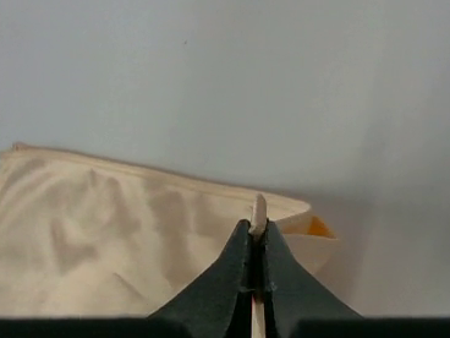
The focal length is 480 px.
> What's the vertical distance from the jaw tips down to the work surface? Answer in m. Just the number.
0.115
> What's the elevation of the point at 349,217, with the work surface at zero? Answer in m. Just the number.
0.000
